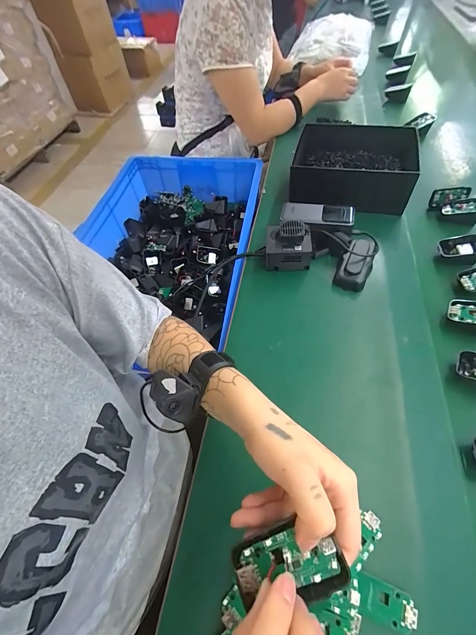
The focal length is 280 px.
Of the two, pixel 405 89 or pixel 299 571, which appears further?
pixel 405 89

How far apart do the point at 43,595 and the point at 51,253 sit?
0.247 meters

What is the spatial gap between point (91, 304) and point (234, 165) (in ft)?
2.379

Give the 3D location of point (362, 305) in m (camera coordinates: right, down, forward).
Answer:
(0.202, -0.019, 0.454)

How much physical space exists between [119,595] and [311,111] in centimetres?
113.6

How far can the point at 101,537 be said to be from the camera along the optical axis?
0.283 m

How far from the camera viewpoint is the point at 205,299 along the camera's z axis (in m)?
0.646

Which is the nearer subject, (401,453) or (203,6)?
(401,453)

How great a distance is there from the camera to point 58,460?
8.09 inches

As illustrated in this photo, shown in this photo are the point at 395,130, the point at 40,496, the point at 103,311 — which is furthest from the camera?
the point at 395,130

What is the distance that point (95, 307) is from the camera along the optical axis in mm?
262

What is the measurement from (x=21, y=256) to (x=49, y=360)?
0.075m

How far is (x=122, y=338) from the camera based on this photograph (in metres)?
0.303

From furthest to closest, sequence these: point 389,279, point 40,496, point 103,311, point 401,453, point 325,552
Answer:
point 389,279 > point 401,453 > point 103,311 > point 40,496 > point 325,552

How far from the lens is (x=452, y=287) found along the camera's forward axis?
18.71 inches

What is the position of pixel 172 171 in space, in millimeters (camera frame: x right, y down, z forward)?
(-193, -435, 855)

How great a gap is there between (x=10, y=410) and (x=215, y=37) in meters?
0.873

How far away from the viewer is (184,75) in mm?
789

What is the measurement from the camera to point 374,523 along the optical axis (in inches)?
11.30

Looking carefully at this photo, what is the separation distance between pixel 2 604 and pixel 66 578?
6.4 centimetres

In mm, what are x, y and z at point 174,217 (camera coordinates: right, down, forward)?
(-180, -285, 818)

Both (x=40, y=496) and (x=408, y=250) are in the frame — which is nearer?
(x=40, y=496)

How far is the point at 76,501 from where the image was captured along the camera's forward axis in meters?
0.217
